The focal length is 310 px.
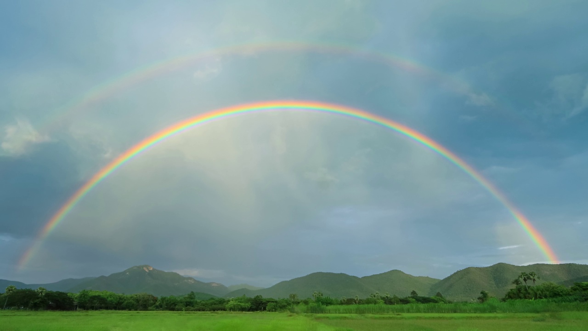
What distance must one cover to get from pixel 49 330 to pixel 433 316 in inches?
2711

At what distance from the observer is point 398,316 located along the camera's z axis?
7106 centimetres

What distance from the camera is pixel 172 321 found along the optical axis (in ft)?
172

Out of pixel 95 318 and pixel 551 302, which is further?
pixel 551 302

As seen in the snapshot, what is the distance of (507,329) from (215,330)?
117 feet

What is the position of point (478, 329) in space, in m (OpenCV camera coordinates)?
(22.42, 19.90, 38.12)

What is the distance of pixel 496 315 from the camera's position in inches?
2557

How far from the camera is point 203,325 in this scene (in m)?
44.2

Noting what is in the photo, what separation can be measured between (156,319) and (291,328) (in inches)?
1119

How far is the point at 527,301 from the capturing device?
79.4 m

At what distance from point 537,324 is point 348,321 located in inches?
1133

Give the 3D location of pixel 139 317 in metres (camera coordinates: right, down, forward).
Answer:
(-30.92, 30.37, 62.75)

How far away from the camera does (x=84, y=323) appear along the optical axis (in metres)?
46.8

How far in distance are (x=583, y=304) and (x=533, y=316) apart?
1837cm

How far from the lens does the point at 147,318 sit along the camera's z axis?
5747cm

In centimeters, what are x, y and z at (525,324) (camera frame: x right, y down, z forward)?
(3248, 2231, 4397)

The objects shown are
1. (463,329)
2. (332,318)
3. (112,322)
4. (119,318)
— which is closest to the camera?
(463,329)

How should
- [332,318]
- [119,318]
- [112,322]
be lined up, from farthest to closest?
[332,318], [119,318], [112,322]

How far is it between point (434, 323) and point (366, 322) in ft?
38.1

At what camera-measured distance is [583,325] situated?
1511 inches

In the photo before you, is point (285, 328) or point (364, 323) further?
point (364, 323)

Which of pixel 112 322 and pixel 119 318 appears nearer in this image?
pixel 112 322

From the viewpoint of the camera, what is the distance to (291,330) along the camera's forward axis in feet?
132
